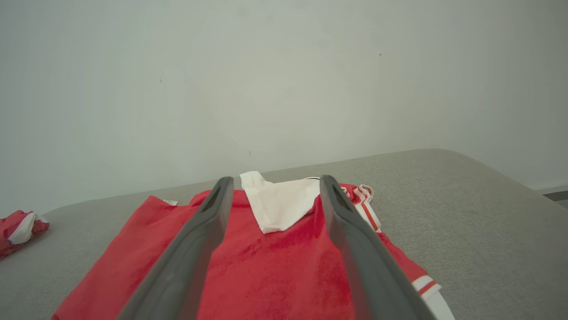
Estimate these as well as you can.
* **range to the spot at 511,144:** 59 cm.
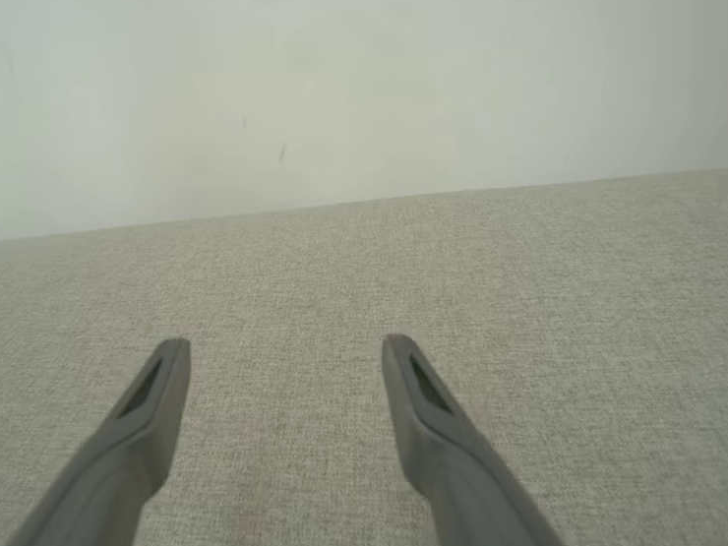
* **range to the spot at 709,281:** 22 cm.
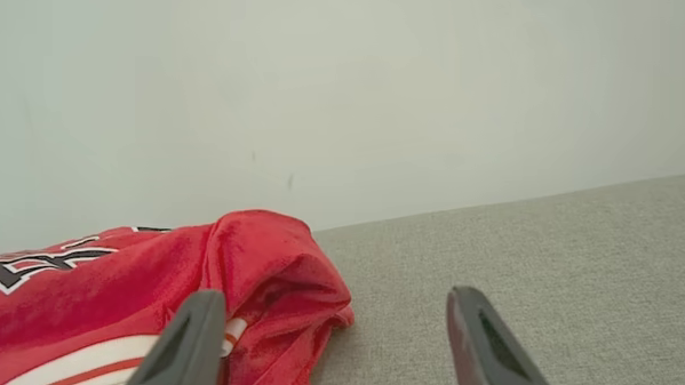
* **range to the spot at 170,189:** 66 cm.
